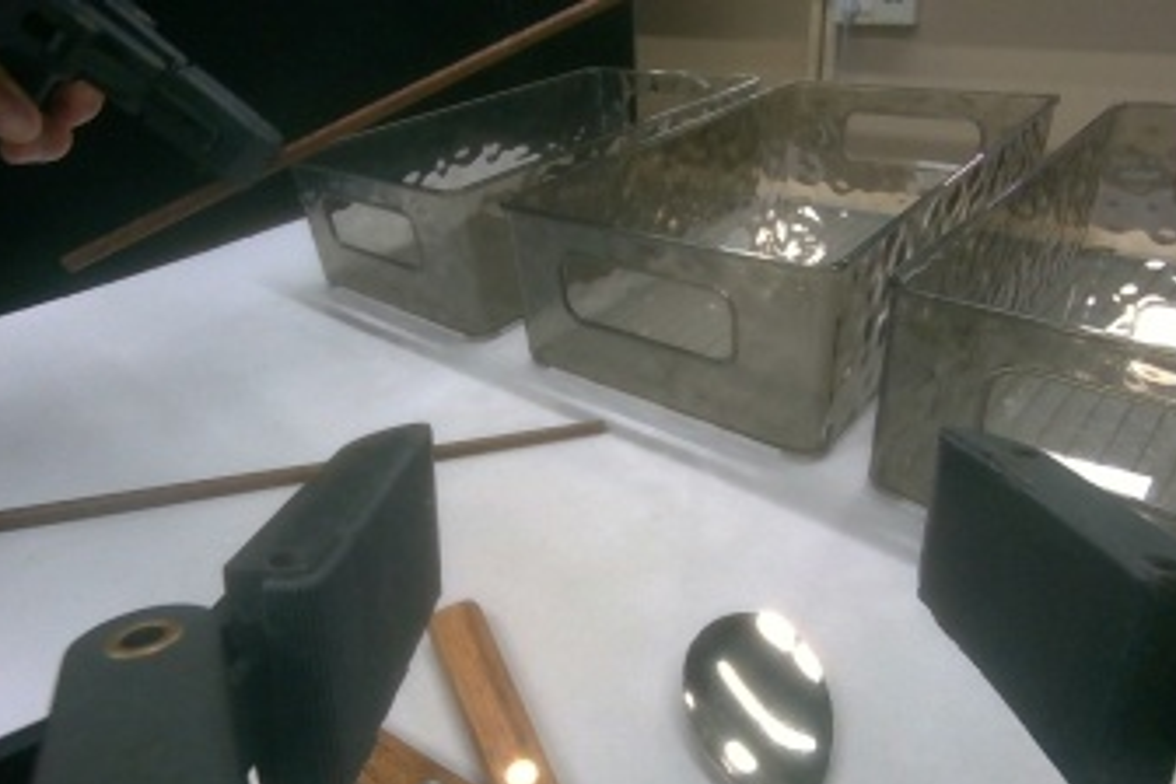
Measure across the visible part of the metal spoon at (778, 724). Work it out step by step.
True span ≈ 3.4 cm
Opposite edges: (691, 724), (831, 724)
Span in the image = 831 − 691 = 140 px
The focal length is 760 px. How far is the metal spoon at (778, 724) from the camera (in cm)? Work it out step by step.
Distance = focal length × true span ÷ span in the image = 760 × 3.4 ÷ 140 = 18.5 cm
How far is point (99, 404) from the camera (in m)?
0.361
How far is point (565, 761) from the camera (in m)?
0.191
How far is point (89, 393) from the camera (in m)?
0.371
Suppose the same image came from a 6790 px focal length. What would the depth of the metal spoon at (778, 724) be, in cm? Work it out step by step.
Distance = focal length × true span ÷ span in the image = 6790 × 3.4 ÷ 140 = 164.9 cm
